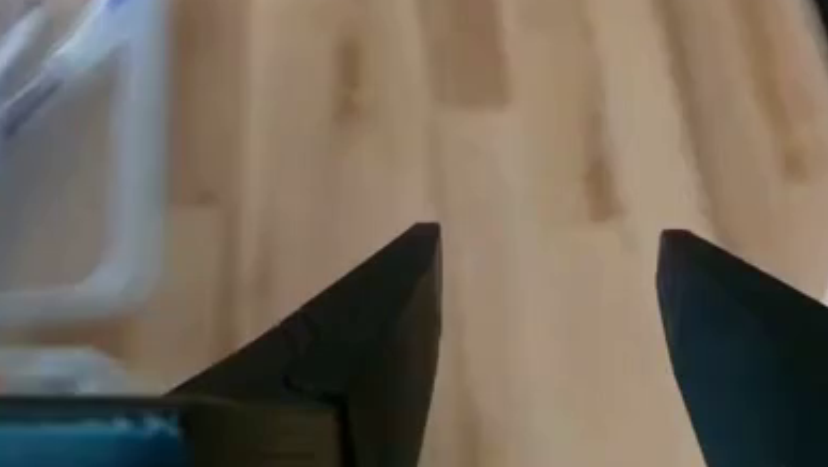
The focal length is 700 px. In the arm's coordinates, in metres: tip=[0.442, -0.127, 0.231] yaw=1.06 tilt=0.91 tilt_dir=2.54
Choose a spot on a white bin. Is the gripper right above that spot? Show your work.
White bin: at (54, 249)
Where the gripper would land: (461, 460)
Error right in the image ≈ -0.179 m
Error up in the image ≈ 0.080 m
Image right, in the arm's axes = (cos(yaw), sin(yaw)) = (cos(1.06), sin(1.06)) = (0.489, 0.872)
Image up, in the arm's axes = (-sin(yaw), cos(yaw)) = (-0.872, 0.489)
Move = error right · image right + error up · image up = -0.179 · (0.489, 0.872) + 0.080 · (-0.872, 0.489) = (-0.157, -0.117) m
New position = tip + move = (0.442, -0.127) + (-0.157, -0.117) = (0.285, -0.244) m
Distance to move = √((-0.157)² + (-0.117)²) = 0.196 m
Lined up (within 0.02 m)? 0.196 ≥ 0.02, so no
